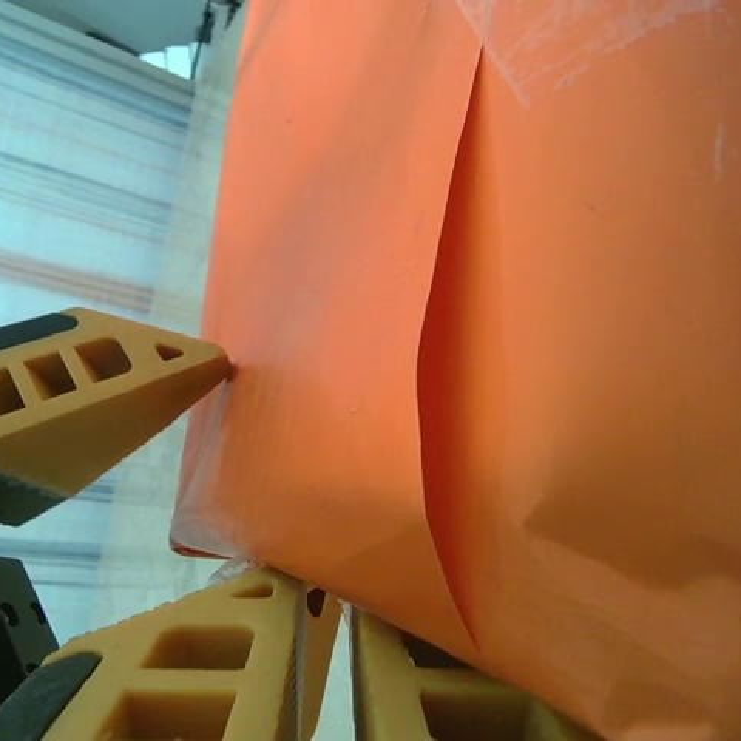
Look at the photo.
Please say if the orange paper at <514, 304> is on the left or right of the tool.
right
vertical distance from gripper axis to the orange paper at <514, 304> (end-effector frame)? Measure in centimetres.
up 5.2
